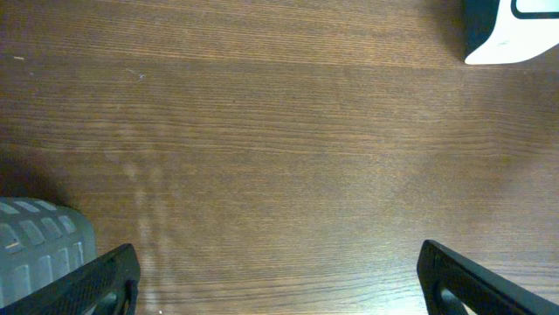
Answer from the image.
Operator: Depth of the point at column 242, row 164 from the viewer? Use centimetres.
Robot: Maybe 31.7 centimetres.
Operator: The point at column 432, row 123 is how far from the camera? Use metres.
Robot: I'd say 0.339 metres.
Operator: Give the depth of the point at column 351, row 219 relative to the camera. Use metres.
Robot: Roughly 0.325 metres.
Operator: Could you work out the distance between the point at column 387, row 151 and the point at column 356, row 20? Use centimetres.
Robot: About 16.1 centimetres apart.
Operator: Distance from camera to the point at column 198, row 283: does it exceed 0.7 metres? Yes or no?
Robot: No.
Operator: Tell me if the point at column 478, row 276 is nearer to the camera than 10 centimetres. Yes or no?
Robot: Yes.
